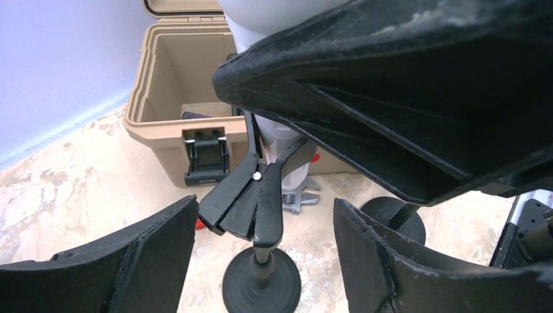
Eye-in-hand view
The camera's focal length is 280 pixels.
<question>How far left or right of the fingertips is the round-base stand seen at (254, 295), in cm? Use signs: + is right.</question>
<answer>-2.7</answer>
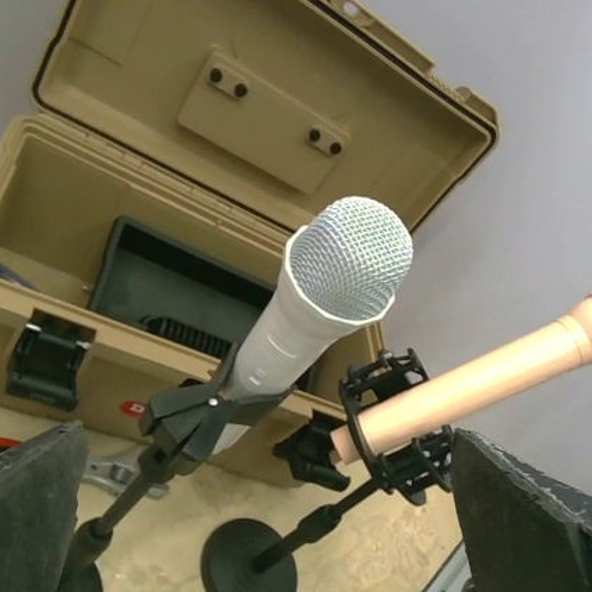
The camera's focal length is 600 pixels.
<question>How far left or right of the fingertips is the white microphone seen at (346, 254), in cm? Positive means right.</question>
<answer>+2.5</answer>
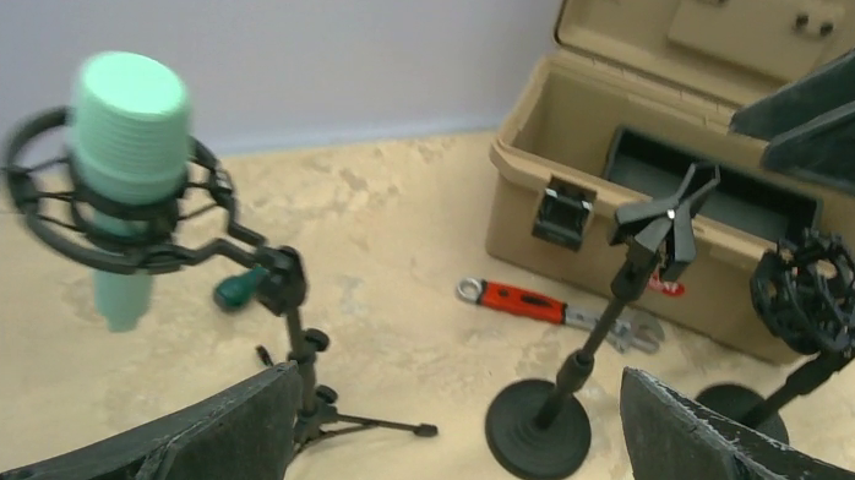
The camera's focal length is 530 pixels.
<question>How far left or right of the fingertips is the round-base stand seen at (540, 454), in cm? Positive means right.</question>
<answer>+5.9</answer>
